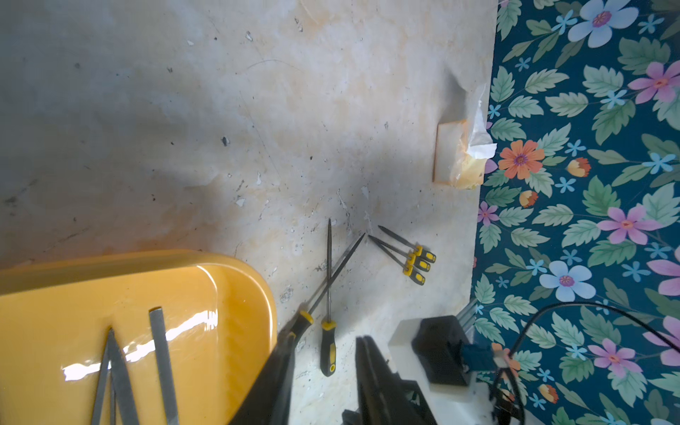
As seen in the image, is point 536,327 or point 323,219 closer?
point 323,219

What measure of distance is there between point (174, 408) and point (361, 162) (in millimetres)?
279

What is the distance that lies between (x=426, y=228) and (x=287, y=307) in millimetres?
293

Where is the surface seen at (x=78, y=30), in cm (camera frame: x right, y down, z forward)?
(-14.3, -9.6, 13.3)

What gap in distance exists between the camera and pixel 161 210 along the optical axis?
0.545ft

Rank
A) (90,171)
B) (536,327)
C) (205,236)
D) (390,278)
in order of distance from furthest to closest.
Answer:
1. (536,327)
2. (390,278)
3. (205,236)
4. (90,171)

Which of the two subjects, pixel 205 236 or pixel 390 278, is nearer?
pixel 205 236

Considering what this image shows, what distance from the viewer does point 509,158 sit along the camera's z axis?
599 millimetres

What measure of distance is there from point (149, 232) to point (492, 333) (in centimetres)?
82.4

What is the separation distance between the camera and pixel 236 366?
192 mm

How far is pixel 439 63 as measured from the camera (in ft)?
1.32

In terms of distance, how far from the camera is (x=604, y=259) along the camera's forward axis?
19.49 inches

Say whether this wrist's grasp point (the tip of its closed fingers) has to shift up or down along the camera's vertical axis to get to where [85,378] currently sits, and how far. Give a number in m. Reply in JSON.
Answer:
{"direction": "down", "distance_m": 0.046}

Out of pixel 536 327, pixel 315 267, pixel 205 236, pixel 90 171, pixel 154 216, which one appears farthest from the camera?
pixel 536 327

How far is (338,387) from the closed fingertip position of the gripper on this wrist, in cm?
26.7

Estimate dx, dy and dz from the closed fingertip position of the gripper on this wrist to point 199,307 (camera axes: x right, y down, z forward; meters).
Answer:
(-0.104, 0.019, 0.091)

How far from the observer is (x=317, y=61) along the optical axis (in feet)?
0.78

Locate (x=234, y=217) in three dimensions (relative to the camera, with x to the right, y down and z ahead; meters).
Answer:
(-0.082, 0.004, 0.200)

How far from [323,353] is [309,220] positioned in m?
0.15

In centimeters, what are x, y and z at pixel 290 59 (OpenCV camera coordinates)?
(-3.9, -13.3, 21.9)

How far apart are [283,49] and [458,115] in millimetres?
395

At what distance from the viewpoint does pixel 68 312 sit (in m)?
0.14

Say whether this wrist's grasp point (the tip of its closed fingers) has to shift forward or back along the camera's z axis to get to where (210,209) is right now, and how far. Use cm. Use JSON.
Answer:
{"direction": "forward", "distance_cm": 9.2}

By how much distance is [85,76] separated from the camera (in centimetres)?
13.6

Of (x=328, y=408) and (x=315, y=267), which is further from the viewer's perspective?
(x=328, y=408)

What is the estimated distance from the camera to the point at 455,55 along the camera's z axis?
439mm

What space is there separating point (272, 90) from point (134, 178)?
12.4 cm
